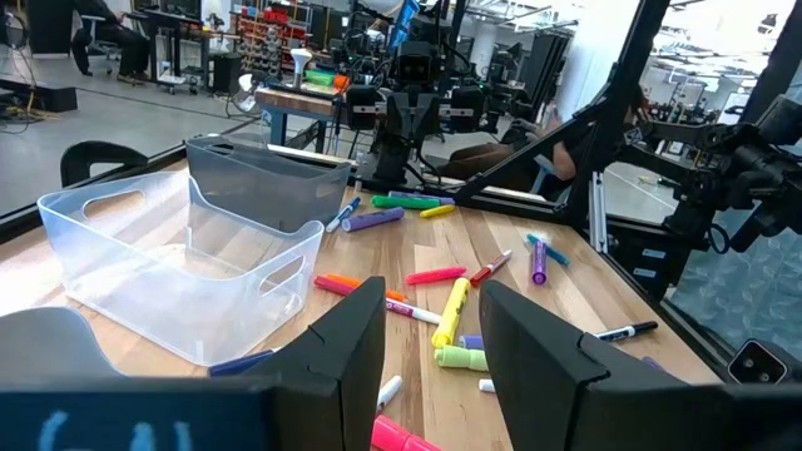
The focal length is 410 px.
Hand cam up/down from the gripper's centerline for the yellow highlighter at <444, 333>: down
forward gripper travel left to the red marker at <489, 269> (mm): 375
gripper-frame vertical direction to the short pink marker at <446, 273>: down
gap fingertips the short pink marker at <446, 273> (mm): 385
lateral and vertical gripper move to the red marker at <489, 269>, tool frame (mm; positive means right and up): 97, -171
